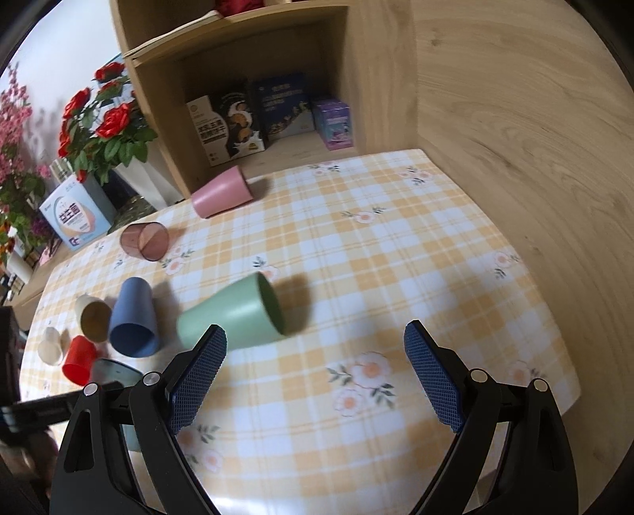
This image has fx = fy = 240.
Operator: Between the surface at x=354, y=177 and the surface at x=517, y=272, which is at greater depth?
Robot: The surface at x=354, y=177.
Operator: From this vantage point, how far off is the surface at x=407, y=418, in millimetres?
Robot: About 179 mm.
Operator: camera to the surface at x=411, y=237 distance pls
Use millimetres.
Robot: About 319 mm.
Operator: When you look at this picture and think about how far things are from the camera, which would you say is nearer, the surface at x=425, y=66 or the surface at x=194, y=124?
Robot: The surface at x=425, y=66.
